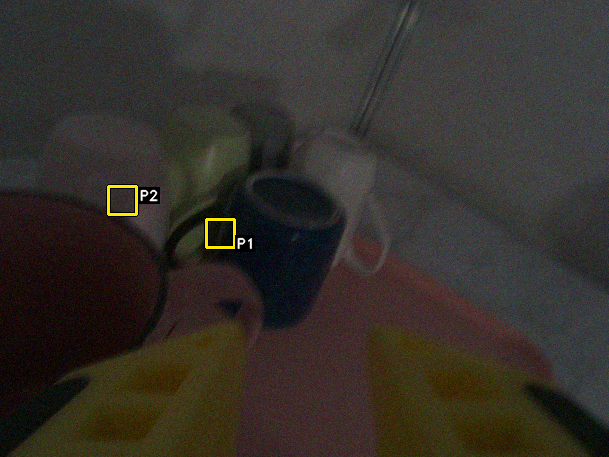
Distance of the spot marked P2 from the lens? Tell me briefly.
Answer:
Looks like 20.1 centimetres.
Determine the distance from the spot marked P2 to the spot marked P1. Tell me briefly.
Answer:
About 7.6 centimetres, straight-line.
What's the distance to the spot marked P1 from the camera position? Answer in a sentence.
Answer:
The depth is 26.3 centimetres.
